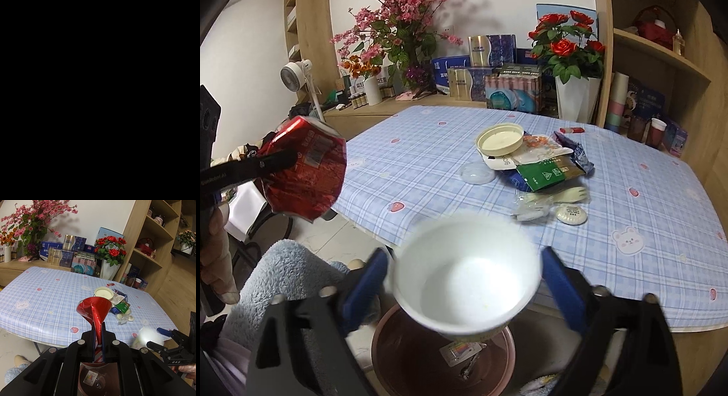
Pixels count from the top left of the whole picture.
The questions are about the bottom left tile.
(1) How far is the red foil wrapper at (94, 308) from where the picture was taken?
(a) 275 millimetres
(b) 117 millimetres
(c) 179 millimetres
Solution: b
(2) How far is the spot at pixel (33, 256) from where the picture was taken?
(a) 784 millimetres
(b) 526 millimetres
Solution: a
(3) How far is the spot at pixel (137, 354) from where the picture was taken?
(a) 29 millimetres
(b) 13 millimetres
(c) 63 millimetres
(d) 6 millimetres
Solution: c
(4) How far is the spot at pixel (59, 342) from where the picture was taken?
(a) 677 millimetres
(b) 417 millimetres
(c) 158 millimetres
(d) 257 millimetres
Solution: d
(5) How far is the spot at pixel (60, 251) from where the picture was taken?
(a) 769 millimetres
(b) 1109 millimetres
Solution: a
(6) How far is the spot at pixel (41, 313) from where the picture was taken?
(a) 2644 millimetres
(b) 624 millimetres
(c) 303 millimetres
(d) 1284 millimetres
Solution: c
